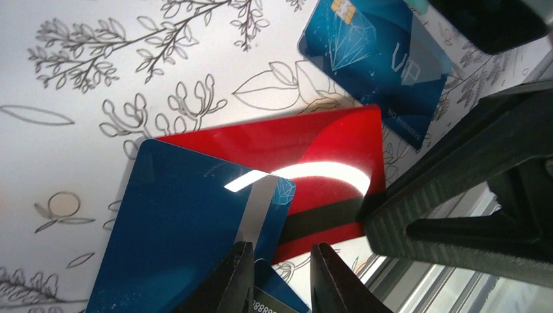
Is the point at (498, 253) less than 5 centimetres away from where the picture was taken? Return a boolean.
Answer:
false
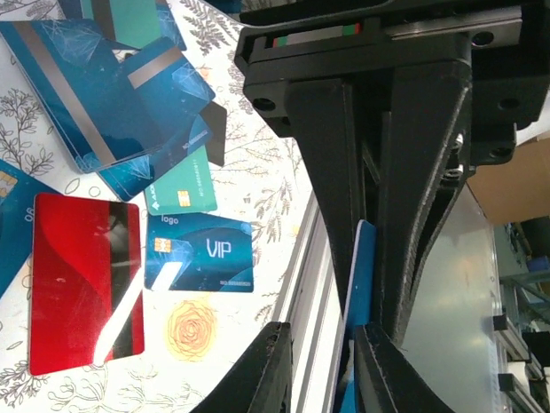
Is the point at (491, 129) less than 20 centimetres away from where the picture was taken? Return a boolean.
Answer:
true
